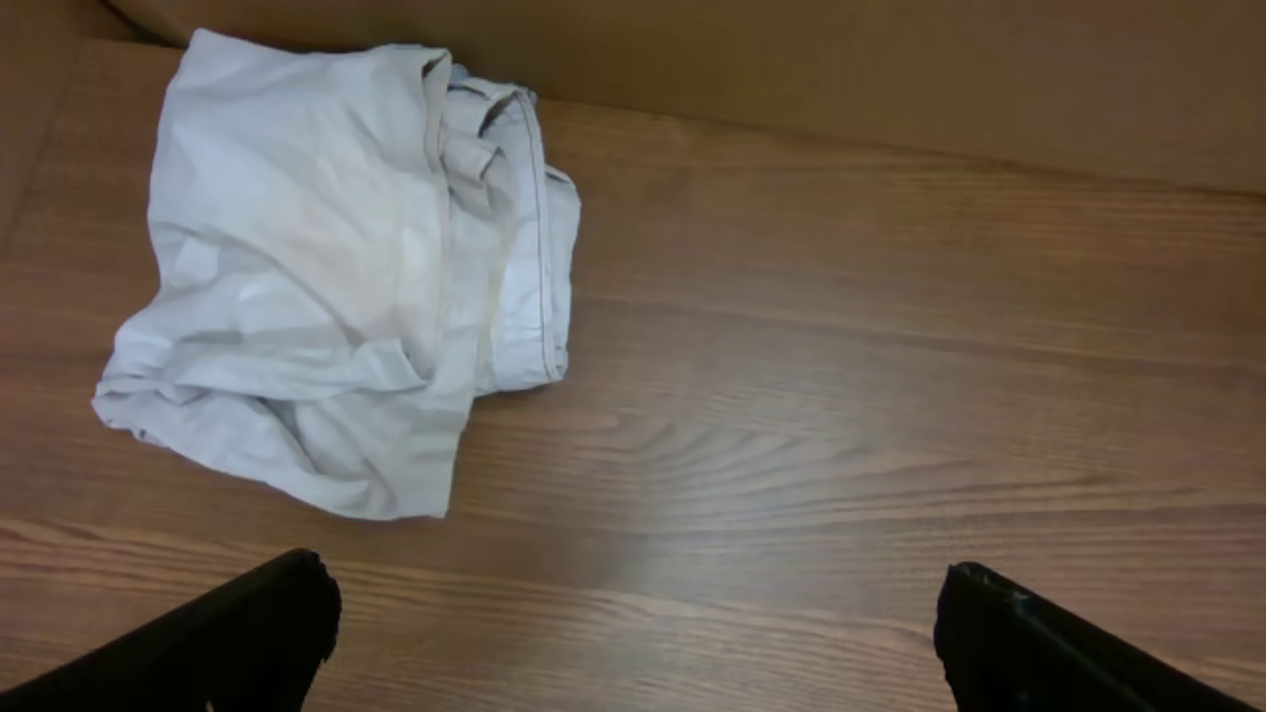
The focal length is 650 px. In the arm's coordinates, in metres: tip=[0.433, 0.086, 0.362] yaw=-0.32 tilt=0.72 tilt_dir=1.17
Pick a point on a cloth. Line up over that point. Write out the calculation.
Cloth: at (366, 210)
Going straight down, the gripper lands at: (592, 538)
Error right in the picture ≈ -0.150 m
Error up in the picture ≈ 0.197 m
Picture right, in the arm's axes = (cos(yaw), sin(yaw)) = (cos(-0.32), sin(-0.32)) = (0.949, -0.315)
Picture up, in the arm's axes = (-sin(yaw), cos(yaw)) = (0.315, 0.949)
Move = error right * picture right + error up * picture up = -0.150 * (0.949, -0.315) + 0.197 * (0.315, 0.949) = (-0.080, 0.234) m
Goal = tip + move = (0.433, 0.086) + (-0.080, 0.234) = (0.353, 0.320) m
Length of the move = sqrt((-0.080)^2 + 0.234^2) = 0.247 m
Lined up before the move (within 0.02 m)? 0.247 >= 0.02, so no
